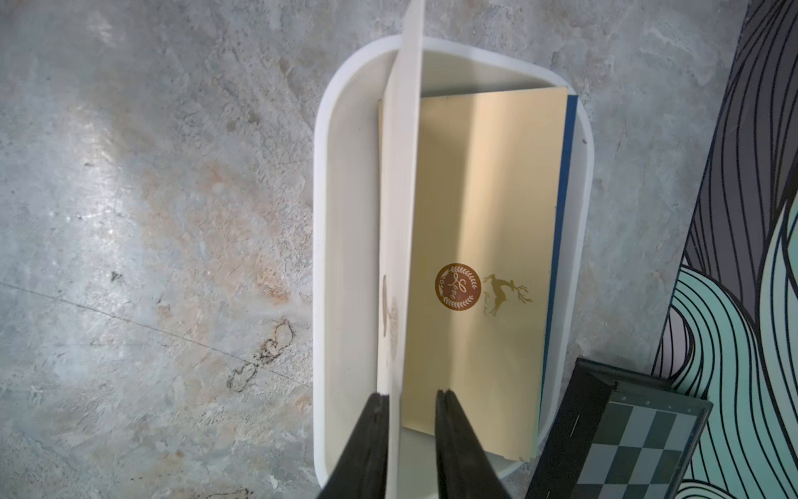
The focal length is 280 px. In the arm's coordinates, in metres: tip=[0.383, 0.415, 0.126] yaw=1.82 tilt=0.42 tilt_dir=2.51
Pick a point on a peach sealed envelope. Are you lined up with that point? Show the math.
Peach sealed envelope: pixel (487, 194)
Where the gripper would land: (408, 406)
Error right in the image ≈ 0.058 m
Error up in the image ≈ 0.065 m
Image right, in the arm's axes = (cos(yaw), sin(yaw)) = (cos(1.82), sin(1.82)) = (-0.247, 0.969)
Image up, in the arm's axes = (-sin(yaw), cos(yaw)) = (-0.969, -0.247)
Move = error right · image right + error up · image up = 0.058 · (-0.247, 0.969) + 0.065 · (-0.969, -0.247) = (-0.077, 0.040) m
New position = tip + move = (0.383, 0.415) + (-0.077, 0.040) = (0.306, 0.455) m
Distance to move = √((-0.077)² + 0.040²) = 0.087 m
Lined up (within 0.02 m)? 0.087 ≥ 0.02, so no
